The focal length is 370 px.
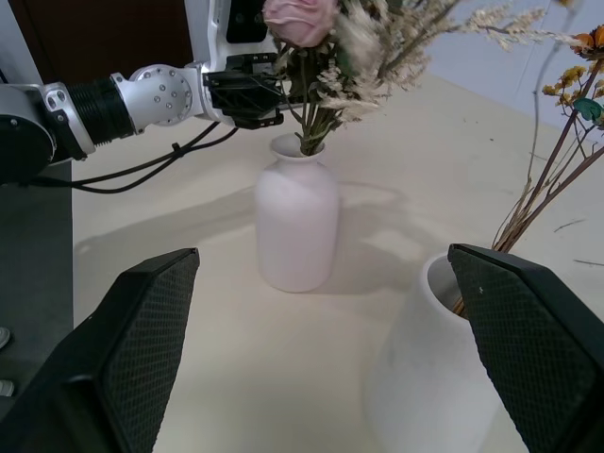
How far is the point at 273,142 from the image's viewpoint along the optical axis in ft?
1.03

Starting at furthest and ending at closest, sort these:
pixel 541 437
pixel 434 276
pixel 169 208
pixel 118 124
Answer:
pixel 169 208
pixel 118 124
pixel 434 276
pixel 541 437

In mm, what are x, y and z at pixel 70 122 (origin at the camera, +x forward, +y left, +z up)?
(311, 189, 85)

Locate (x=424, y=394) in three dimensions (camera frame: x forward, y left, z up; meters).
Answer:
(0.211, -0.074, -0.097)

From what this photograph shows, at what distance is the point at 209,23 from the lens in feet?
1.01

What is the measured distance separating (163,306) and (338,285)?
0.31 m

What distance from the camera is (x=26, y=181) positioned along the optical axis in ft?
1.00

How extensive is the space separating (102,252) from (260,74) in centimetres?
26.0

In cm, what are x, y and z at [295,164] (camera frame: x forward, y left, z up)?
(29.6, 0.0, 4.7)

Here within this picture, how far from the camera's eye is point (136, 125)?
0.34m

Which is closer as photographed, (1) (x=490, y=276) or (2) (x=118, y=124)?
(1) (x=490, y=276)

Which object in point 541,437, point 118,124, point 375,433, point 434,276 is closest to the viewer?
point 541,437

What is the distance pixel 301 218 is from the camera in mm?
311

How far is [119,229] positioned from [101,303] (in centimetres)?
40.1

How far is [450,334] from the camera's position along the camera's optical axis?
183 millimetres

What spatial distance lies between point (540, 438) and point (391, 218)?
40.6 centimetres

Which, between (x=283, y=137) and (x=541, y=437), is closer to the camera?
(x=541, y=437)

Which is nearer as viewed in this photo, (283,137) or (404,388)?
(404,388)

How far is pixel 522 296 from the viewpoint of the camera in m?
0.07

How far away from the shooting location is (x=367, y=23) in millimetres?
205

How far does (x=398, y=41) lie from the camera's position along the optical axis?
0.699ft

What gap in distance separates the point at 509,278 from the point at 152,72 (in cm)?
34.8

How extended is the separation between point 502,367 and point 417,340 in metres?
0.13
